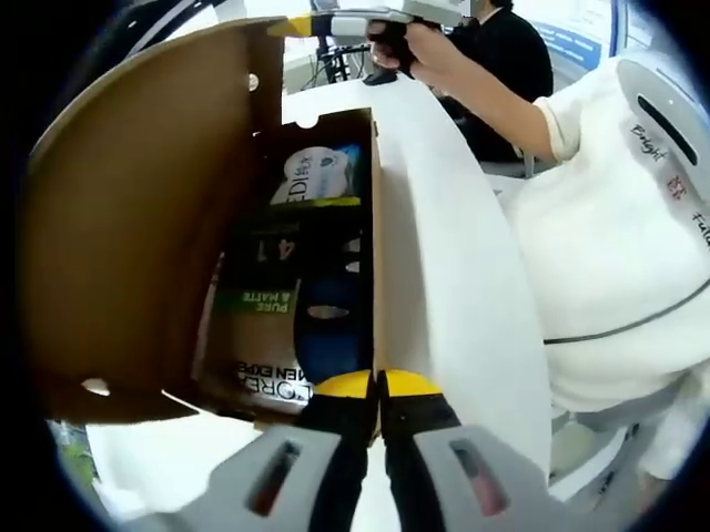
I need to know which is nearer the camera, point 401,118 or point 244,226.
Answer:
Point 244,226, by the look of it.
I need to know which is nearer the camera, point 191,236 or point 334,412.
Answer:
Point 334,412, by the look of it.
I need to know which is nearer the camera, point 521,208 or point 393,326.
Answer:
Point 393,326, by the look of it.
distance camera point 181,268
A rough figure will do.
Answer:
The depth is 137 millimetres.
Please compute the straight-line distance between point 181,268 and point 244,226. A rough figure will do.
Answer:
67 millimetres
